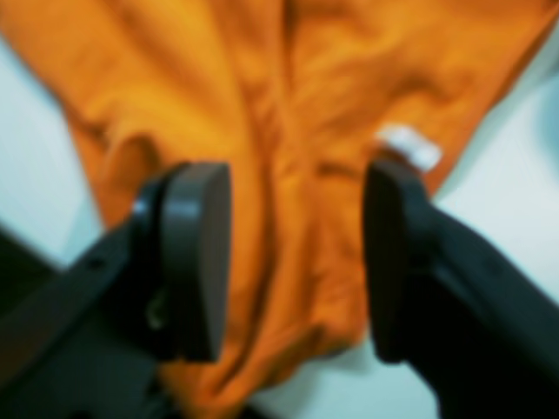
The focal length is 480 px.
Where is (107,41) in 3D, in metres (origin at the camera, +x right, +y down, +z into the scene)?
(-0.093, -0.091, 0.264)

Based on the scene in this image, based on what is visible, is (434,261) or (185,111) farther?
(185,111)

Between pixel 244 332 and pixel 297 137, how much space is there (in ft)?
0.319

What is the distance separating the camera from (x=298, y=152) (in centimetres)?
23.3

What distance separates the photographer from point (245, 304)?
214 mm

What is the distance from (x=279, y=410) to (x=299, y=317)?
51 mm

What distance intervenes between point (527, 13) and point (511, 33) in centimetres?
1.2

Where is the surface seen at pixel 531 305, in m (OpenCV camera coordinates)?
(0.036, 0.014, 0.067)

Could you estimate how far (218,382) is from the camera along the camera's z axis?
214mm

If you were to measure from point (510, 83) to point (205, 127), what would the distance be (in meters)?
0.159

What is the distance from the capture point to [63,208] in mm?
256

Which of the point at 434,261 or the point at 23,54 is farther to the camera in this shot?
the point at 23,54

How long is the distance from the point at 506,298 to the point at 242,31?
223 mm

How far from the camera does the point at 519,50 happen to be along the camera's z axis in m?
0.239

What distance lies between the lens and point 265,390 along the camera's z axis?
0.739ft

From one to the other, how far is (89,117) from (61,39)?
52mm

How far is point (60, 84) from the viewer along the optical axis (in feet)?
0.852

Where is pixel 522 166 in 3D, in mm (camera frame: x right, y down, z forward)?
(125, -22, 243)

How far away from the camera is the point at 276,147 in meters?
0.236

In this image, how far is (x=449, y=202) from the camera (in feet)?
0.793
